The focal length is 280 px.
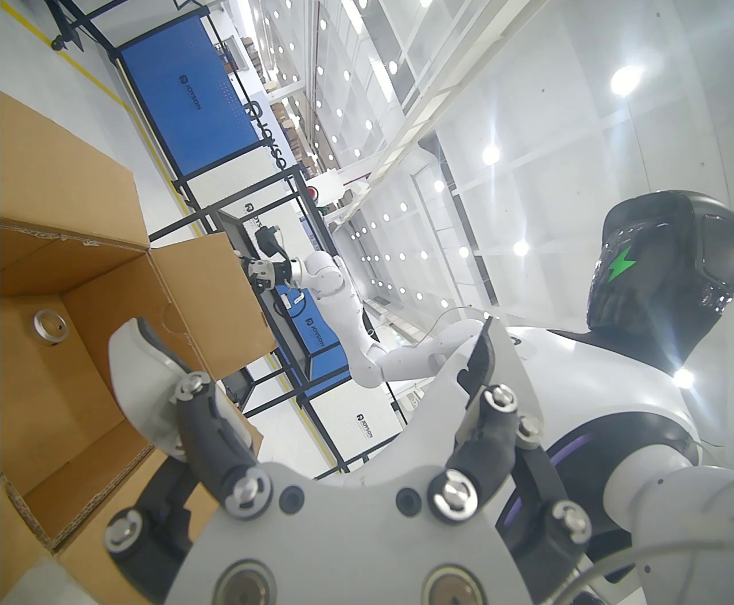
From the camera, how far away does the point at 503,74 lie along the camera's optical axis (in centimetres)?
324.0

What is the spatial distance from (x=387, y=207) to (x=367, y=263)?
143.1 centimetres

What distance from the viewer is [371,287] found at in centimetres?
700.5

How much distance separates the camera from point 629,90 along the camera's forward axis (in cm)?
227.4

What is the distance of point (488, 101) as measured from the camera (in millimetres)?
3607

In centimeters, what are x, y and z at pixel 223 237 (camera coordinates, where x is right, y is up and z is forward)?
(-22.0, 12.2, 47.2)

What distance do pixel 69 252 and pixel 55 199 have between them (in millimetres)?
73

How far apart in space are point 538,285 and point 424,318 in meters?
2.705

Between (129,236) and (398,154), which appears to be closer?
(129,236)

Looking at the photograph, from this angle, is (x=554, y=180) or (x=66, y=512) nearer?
(x=66, y=512)

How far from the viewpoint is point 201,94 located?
2632mm

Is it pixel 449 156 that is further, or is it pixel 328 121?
pixel 328 121

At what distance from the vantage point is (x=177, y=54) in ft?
8.243

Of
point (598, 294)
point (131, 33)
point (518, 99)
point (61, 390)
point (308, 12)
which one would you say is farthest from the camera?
point (308, 12)

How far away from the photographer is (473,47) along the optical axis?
3010 millimetres

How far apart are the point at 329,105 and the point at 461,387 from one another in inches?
301.15

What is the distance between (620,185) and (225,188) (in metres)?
4.305

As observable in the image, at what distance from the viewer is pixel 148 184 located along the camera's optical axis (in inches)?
87.58

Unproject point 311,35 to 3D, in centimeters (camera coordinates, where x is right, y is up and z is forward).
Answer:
(-76.9, 526.2, 500.4)

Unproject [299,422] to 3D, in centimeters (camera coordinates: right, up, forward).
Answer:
(-58.4, -129.5, 307.6)

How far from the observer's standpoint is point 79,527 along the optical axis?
159 mm

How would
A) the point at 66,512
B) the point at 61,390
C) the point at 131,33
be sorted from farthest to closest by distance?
1. the point at 131,33
2. the point at 61,390
3. the point at 66,512

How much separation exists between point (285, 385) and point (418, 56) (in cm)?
510.9
